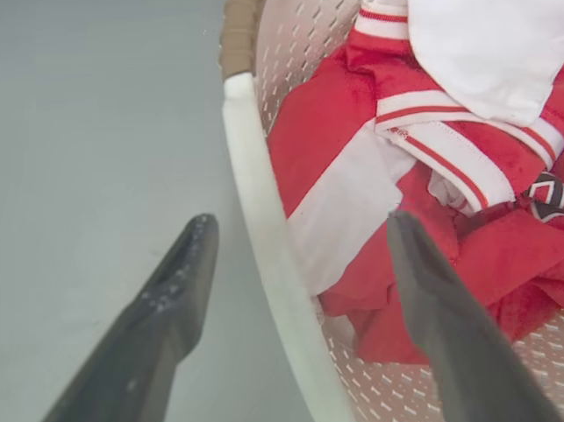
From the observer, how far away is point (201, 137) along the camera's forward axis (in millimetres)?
302

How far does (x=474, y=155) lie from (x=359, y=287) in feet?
0.327

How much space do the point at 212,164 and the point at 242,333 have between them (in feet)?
0.386

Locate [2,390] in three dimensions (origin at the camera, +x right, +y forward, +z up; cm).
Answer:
(-17.8, 28.5, -11.5)

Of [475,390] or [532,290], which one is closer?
[475,390]

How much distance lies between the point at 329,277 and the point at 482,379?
0.179m

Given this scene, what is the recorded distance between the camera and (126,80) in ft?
0.983

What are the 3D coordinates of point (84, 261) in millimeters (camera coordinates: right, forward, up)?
(-130, 295, -33)

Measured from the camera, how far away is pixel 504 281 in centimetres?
24.0

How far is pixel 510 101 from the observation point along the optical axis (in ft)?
0.781

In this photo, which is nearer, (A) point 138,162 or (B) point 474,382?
(B) point 474,382

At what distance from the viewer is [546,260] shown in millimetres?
230

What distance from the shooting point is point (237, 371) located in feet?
0.972

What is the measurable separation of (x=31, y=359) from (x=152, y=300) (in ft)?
0.847

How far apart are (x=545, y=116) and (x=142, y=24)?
269 millimetres

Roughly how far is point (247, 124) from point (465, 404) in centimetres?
9.7

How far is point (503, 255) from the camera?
239 mm

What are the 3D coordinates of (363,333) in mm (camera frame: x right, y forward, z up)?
(47, 246, -70)

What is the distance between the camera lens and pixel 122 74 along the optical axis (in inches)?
11.79

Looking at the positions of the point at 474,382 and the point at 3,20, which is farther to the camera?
the point at 3,20

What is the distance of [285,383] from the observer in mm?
297
